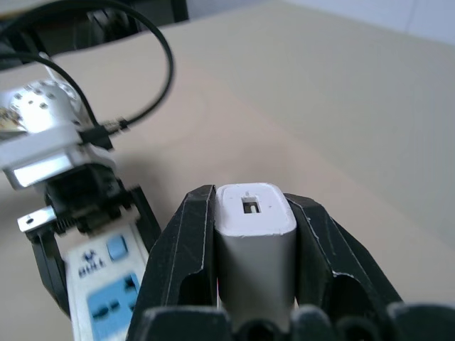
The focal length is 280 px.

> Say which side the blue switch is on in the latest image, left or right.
Left.
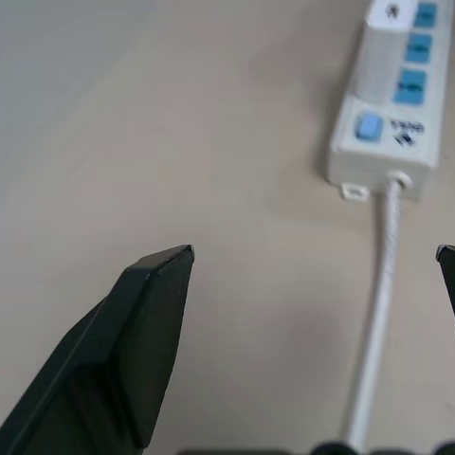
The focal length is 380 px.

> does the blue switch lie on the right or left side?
Right.
